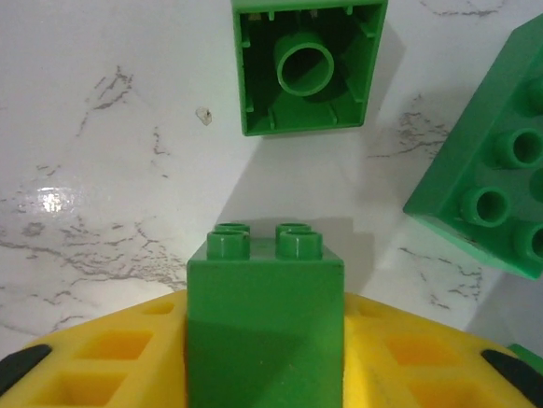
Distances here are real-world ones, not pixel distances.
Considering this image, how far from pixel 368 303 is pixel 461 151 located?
47 millimetres

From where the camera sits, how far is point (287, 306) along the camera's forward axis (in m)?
0.076

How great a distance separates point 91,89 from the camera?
9.8cm

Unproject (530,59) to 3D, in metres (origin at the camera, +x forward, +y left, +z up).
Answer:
(0.089, -0.063, 0.035)

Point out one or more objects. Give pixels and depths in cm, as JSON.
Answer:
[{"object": "small green brick", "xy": [265, 291], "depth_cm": 7.5}]

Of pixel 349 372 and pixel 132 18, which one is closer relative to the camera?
pixel 349 372

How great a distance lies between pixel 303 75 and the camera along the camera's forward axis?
0.288 feet

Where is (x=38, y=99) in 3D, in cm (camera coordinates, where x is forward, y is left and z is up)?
(9.7, 6.4, 2.9)

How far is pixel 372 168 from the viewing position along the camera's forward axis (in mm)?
106

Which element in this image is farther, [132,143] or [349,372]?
[132,143]

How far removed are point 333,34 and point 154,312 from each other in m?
0.078

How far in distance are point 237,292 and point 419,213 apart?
0.177 feet

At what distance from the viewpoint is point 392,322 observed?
0.245 ft

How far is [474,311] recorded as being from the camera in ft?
0.364

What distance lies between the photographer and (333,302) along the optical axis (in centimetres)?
7.6

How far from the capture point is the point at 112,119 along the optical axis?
0.326ft

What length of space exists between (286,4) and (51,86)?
6.9 cm
